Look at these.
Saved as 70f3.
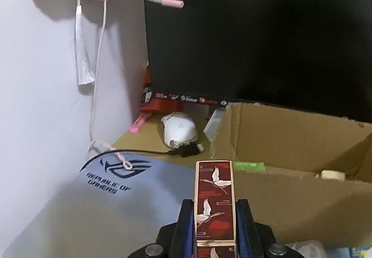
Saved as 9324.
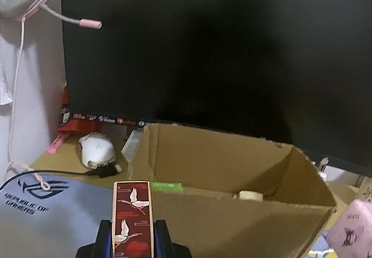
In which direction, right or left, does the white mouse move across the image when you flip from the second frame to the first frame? Right
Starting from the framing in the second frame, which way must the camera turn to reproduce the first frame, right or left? Left
